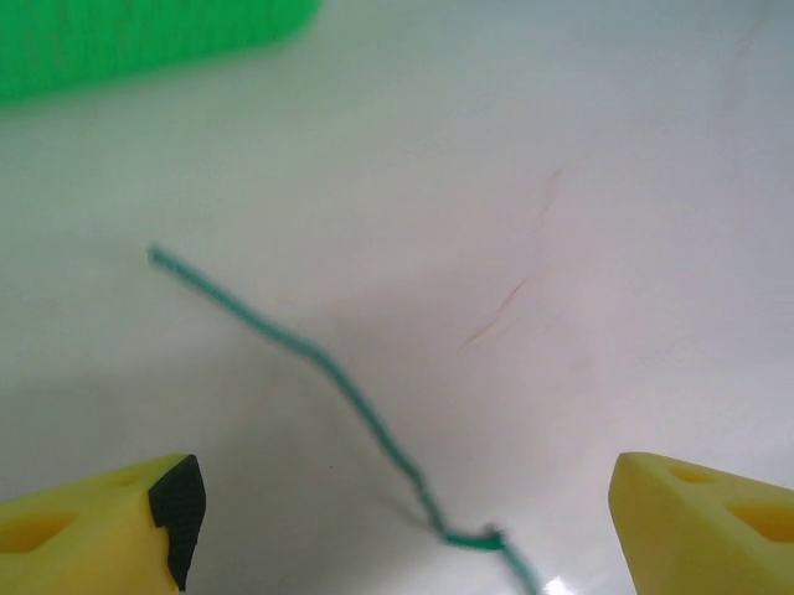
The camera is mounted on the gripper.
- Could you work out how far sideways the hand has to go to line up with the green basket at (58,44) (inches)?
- left by 3.3 in
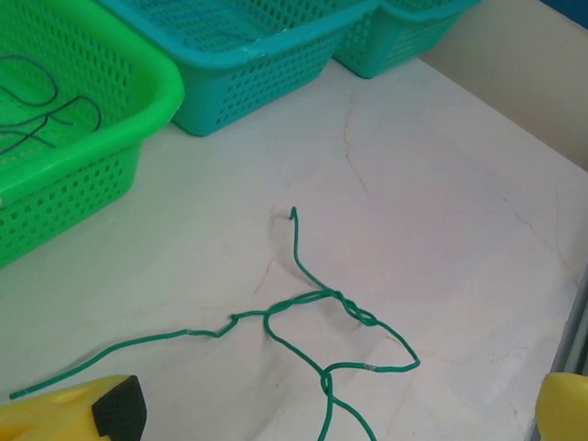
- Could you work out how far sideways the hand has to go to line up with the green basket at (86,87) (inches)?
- left by 7.5 in
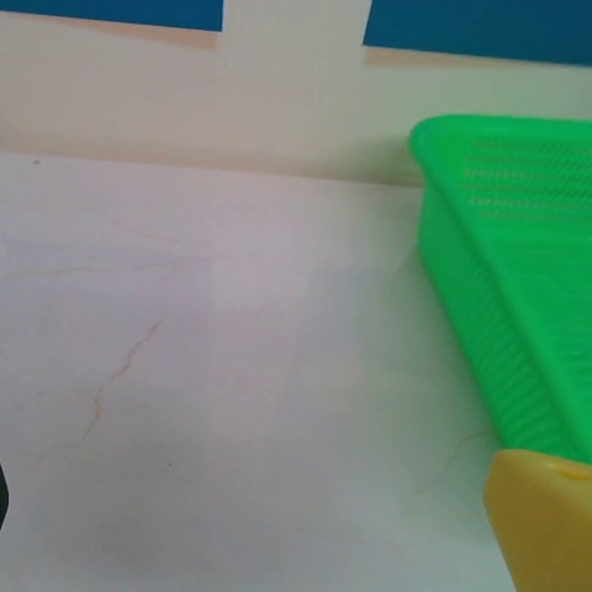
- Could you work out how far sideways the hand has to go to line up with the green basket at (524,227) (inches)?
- right by 10.2 in
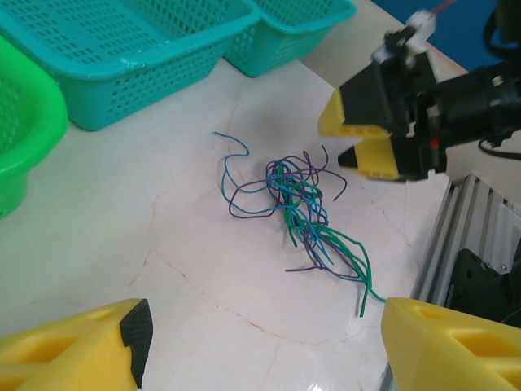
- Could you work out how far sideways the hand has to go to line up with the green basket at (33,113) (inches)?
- left by 6.0 in
